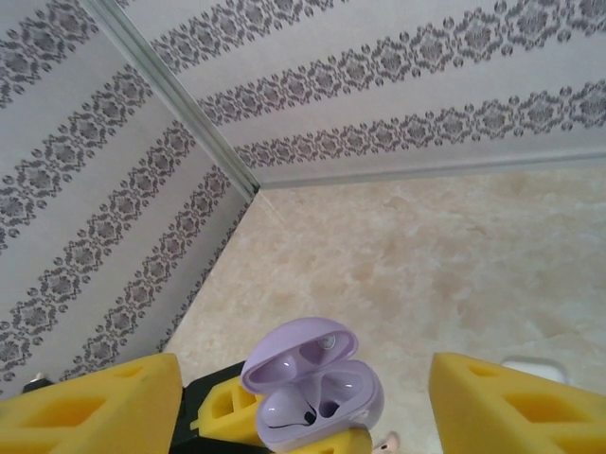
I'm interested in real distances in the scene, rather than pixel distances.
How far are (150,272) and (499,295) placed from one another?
0.630m

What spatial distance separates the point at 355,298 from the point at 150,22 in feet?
1.999

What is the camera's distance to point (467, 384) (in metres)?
0.074

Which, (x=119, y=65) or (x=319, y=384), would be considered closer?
(x=319, y=384)

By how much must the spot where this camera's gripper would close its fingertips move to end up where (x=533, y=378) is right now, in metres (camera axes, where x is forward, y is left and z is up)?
(-0.018, -0.046, 0.005)

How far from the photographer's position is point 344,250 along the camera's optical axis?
638 millimetres

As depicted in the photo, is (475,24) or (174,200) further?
(174,200)

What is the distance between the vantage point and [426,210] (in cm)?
60.3

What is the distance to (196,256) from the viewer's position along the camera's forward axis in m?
0.845

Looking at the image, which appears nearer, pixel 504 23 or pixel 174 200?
pixel 504 23

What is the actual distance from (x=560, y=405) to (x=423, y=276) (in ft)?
1.570

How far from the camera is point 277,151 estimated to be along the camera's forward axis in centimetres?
82.1

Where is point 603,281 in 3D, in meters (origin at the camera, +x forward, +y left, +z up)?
(0.412, -0.336, -0.056)

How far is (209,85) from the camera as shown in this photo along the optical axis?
2.432 ft

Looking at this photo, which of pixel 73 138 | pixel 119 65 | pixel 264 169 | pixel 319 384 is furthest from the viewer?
pixel 264 169

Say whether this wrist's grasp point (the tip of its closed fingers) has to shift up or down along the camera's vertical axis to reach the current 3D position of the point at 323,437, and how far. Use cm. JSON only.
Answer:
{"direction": "down", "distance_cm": 4.0}

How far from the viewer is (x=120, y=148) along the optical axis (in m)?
0.705

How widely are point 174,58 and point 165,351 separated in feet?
1.852

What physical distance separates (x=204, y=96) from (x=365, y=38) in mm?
379

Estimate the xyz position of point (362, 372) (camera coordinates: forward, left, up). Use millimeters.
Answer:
(138, -22, -53)

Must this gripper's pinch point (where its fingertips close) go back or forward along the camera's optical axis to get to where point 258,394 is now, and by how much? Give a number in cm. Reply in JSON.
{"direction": "forward", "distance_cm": 5.3}

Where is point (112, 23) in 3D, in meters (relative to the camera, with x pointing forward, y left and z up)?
(0.672, 0.349, 0.380)

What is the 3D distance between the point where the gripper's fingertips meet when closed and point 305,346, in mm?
50

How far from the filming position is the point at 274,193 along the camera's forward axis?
0.861 metres

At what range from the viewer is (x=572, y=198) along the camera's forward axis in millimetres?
492

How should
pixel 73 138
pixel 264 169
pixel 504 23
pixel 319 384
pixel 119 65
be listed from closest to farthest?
1. pixel 319 384
2. pixel 504 23
3. pixel 73 138
4. pixel 119 65
5. pixel 264 169

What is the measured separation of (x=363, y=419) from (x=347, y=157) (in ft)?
2.137
